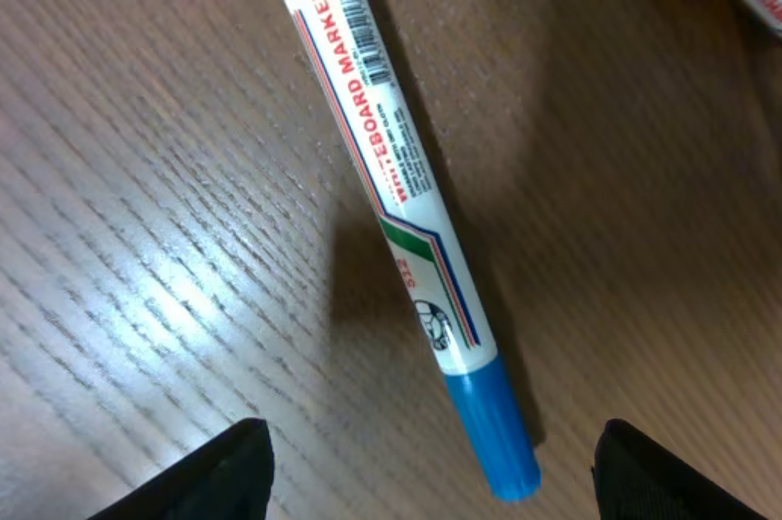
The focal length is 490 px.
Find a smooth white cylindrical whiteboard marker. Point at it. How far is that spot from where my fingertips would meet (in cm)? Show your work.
Where the fingertips would meet: pixel (424, 447), depth ≈ 9.5 cm
Smooth white cylindrical whiteboard marker: pixel (333, 21), depth ≈ 9.6 cm
Forward = object depth - fingertip depth = 9.6 - 9.5 = 0.1 cm
Right of the fingertips ≈ -1.8 cm
Down from the fingertips ≈ -8.3 cm
Straight-line distance = √(forward² + right² + down²) = √(0.1² + (-1.8)² + (-8.3)²) = 8.5 cm
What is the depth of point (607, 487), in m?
0.090
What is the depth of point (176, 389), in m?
0.125
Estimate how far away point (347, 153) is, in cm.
11.7
